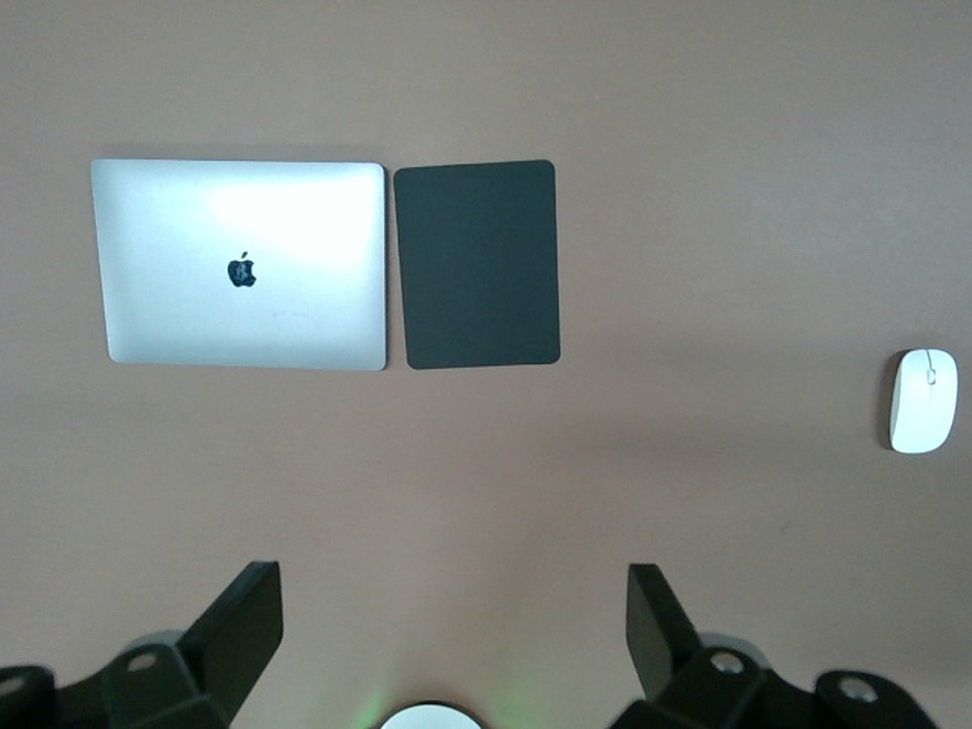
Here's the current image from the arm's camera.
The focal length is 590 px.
Width-wise, the silver laptop comes in at 21.0 centimetres.
Taking depth into account, the mouse near (927, 383) and the silver laptop near (248, 265) are 71.3 centimetres apart.
At full length, the silver laptop measures close to 30.2 centimetres.
